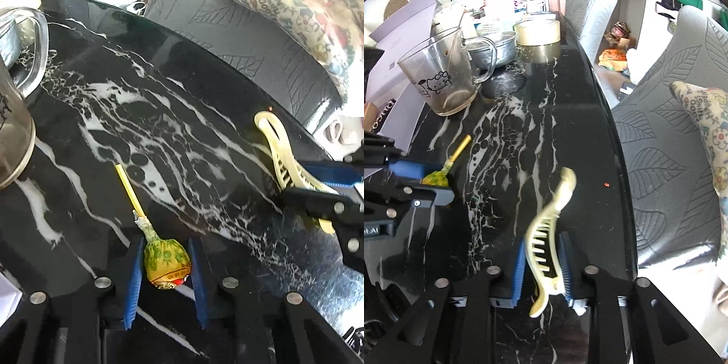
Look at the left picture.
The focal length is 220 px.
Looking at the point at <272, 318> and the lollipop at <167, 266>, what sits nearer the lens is the point at <272, 318>.
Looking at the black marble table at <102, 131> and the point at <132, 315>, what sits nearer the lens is the point at <132, 315>.
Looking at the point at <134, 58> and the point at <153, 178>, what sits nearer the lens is the point at <153, 178>.
